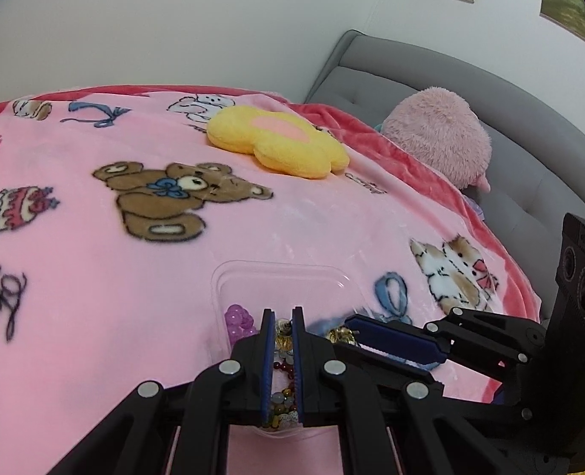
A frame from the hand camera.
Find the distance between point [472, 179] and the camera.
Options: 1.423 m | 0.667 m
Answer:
0.667 m
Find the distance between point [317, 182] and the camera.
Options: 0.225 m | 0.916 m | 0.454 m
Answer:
0.454 m
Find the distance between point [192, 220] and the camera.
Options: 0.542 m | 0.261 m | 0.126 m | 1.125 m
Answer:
0.261 m
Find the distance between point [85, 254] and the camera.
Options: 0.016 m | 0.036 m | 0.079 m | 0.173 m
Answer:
0.173 m
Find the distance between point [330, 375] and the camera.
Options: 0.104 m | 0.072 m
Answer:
0.072 m
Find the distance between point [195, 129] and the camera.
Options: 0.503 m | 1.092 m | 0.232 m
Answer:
0.503 m
